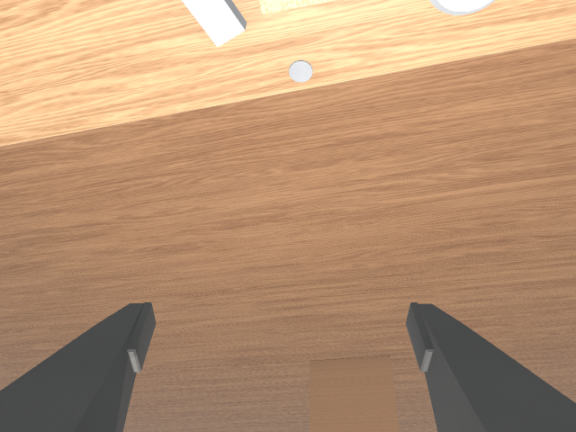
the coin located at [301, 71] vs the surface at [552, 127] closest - the coin located at [301, 71]
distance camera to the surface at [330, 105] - 4ft
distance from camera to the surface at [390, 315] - 8ft
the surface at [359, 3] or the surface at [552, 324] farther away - the surface at [552, 324]
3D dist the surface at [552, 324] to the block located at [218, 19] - 8ft
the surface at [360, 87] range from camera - 4ft
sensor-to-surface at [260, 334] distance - 8ft
